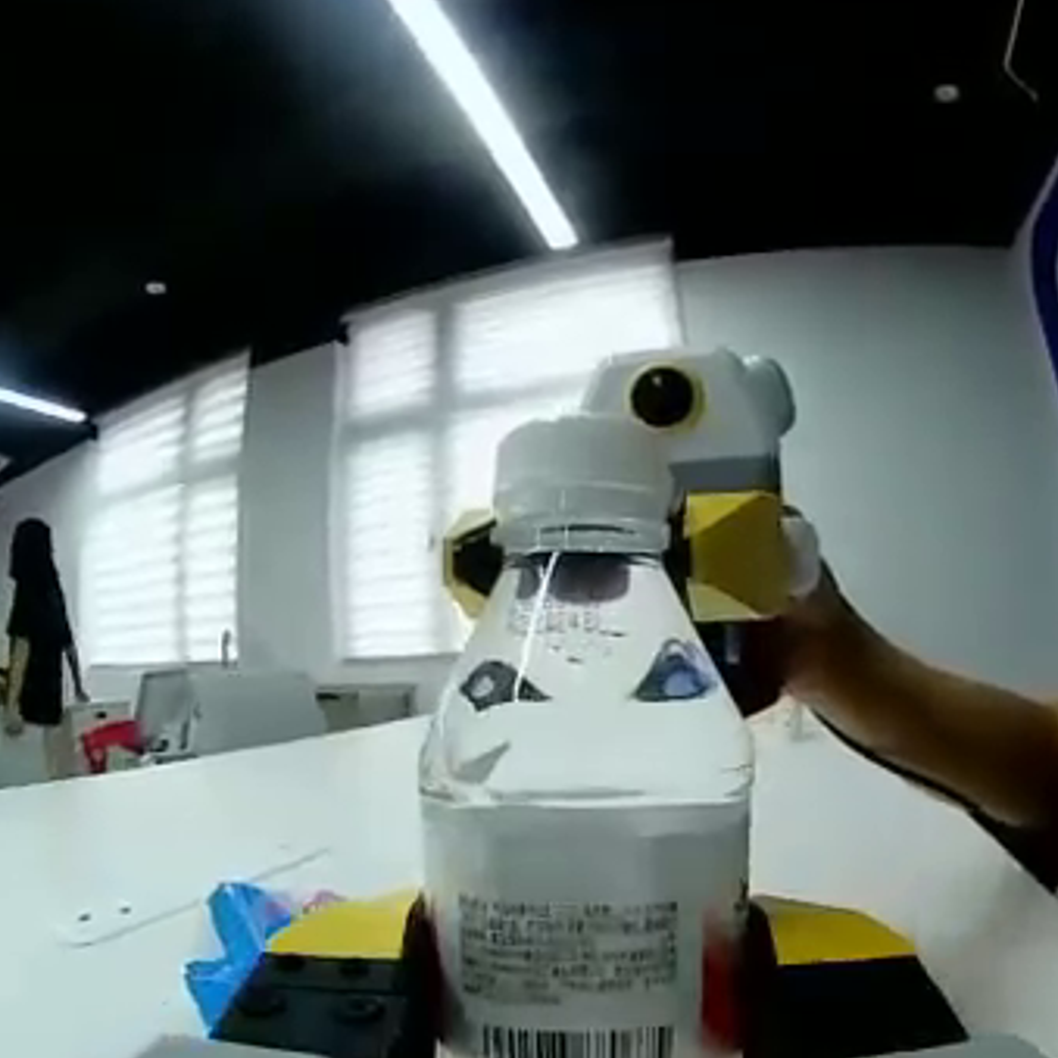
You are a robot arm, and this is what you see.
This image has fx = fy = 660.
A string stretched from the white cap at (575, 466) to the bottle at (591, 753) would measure 4.2 cm.
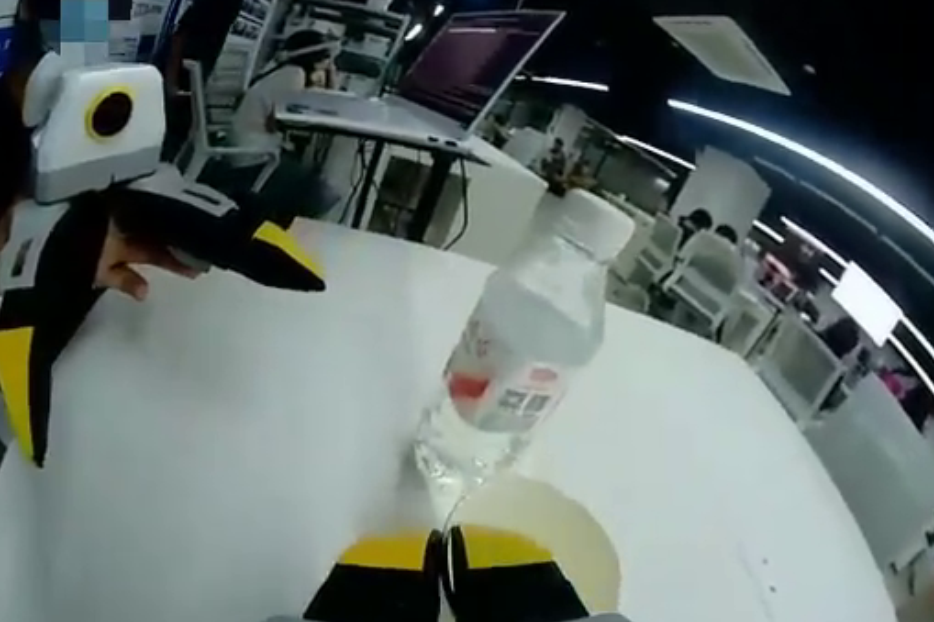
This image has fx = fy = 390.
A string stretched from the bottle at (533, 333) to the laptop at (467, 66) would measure 51.6 cm.
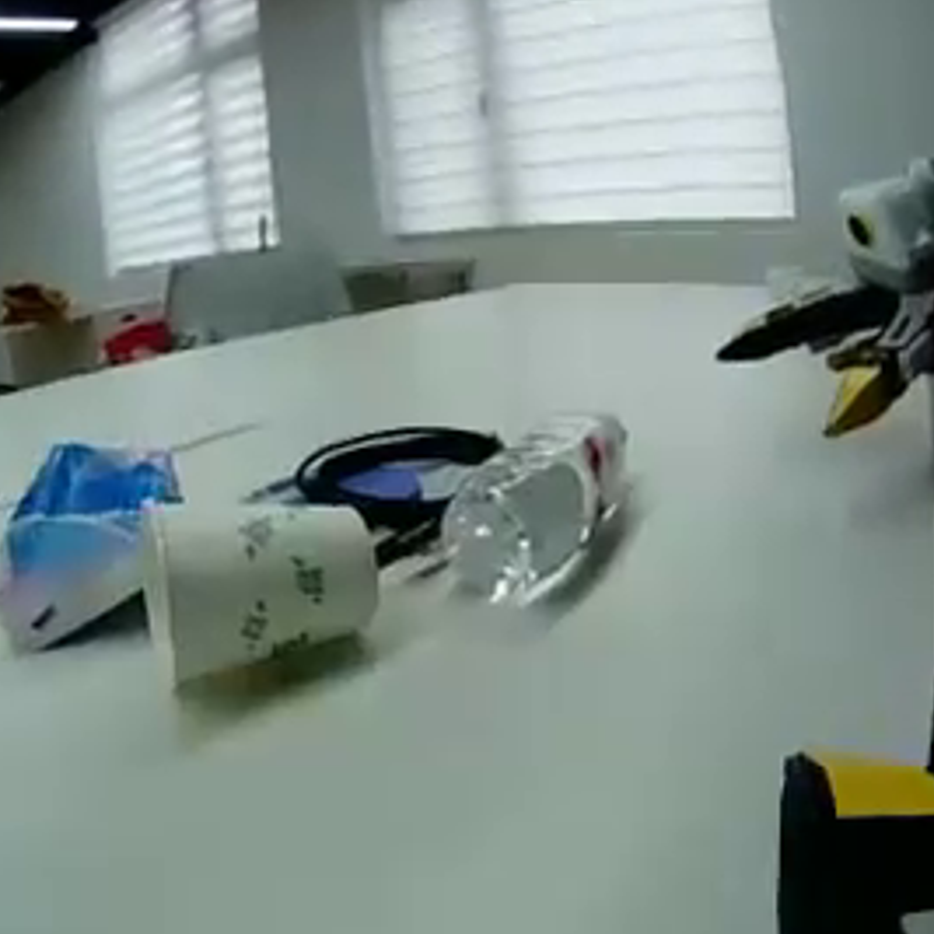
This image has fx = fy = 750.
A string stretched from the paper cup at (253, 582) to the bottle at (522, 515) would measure 11.9 cm.
